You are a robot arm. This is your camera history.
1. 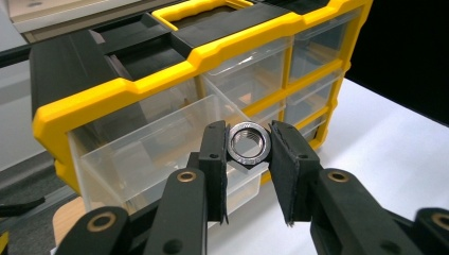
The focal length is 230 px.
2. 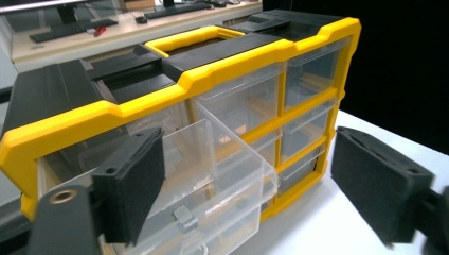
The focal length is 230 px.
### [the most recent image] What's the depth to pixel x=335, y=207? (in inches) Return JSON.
{"value_in": 16.8}

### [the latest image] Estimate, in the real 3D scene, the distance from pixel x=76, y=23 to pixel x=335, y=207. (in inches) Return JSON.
{"value_in": 66.1}

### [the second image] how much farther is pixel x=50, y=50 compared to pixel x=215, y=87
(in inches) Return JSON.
{"value_in": 33.1}

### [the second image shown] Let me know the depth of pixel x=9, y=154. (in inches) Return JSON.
{"value_in": 5.4}

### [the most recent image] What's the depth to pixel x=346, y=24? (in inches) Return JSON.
{"value_in": 11.3}

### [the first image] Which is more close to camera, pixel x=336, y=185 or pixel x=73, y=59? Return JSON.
{"value": "pixel x=336, y=185"}

